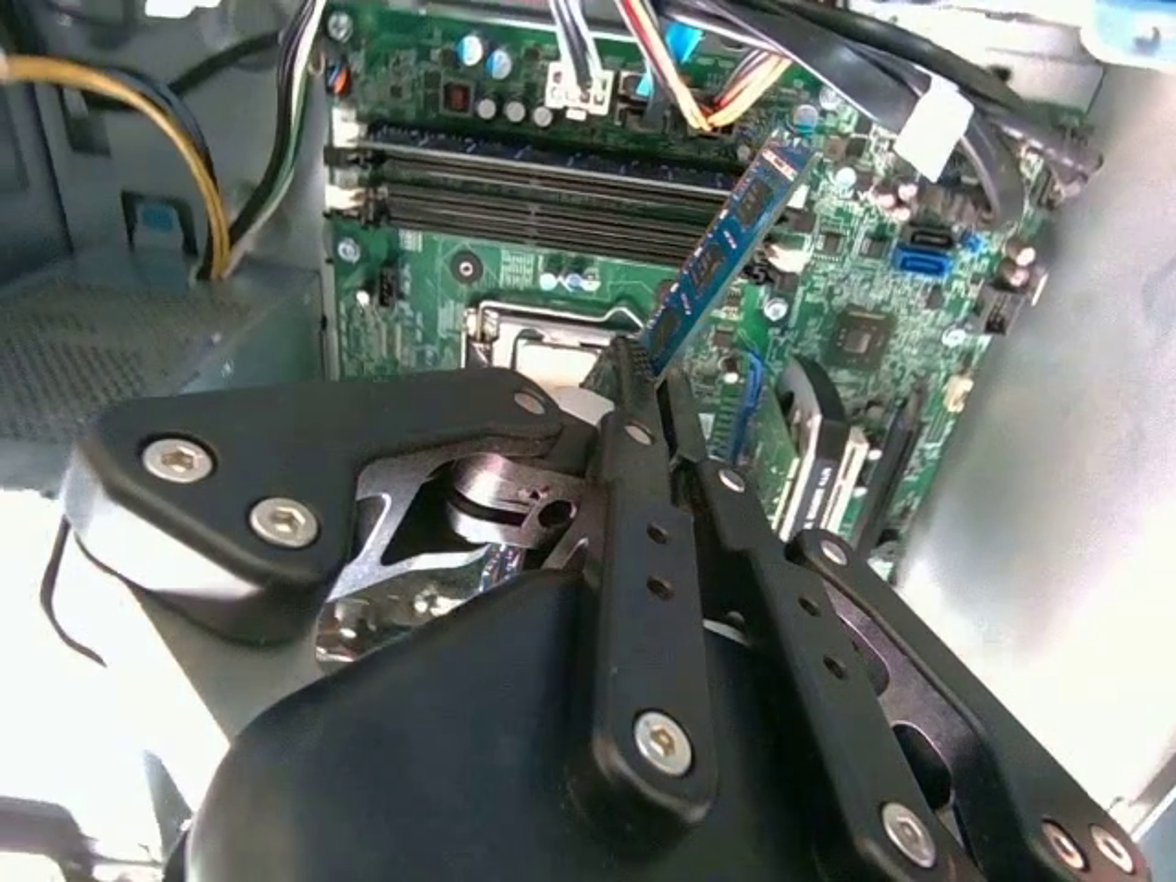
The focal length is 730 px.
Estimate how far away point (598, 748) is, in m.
0.063
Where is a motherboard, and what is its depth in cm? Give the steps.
Position in the image: (517, 215)
Edges: (331, 137), (976, 367)
Span in pixels = sqrt((976 - 331)**2 + (367 - 137)**2) = 685 px
Physical span ~ 24.1 cm
Distance = focal length * physical span / span in pixels = 730 * 24.1 / 685 = 25.7 cm
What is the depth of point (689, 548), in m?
0.097
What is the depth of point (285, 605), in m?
0.071
